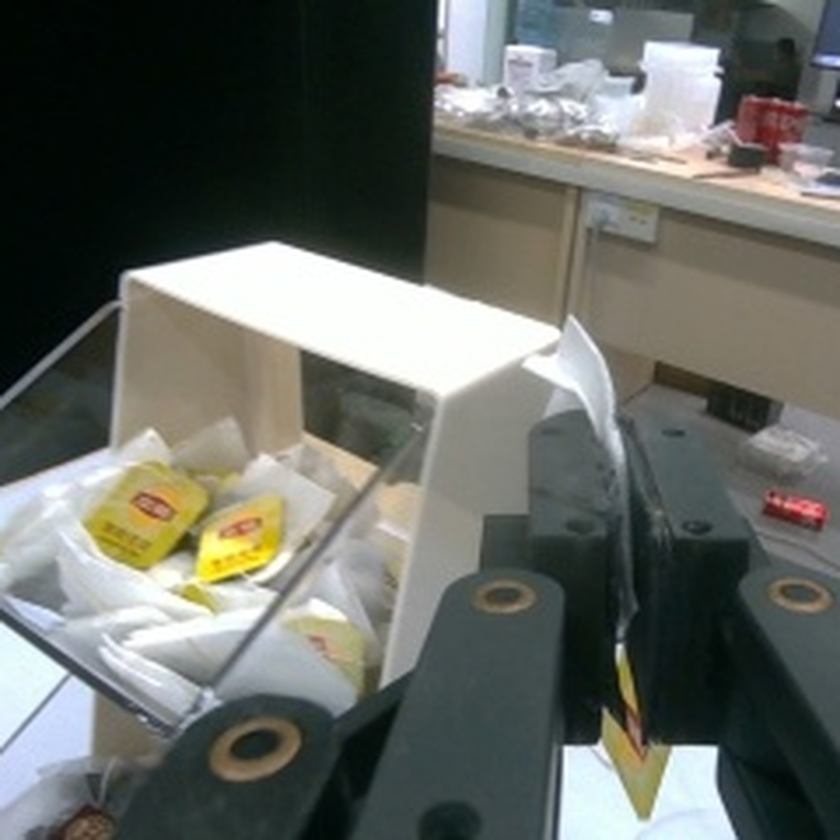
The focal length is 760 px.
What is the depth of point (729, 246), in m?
1.502
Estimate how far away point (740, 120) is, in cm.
169.8
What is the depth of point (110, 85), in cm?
106.3
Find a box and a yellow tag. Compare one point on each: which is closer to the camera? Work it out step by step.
Box: pixel (369, 365), depth ≈ 20.8 cm
Yellow tag: pixel (152, 505), depth ≈ 24.2 cm
Depths: 20.8 < 24.2
Closer: box
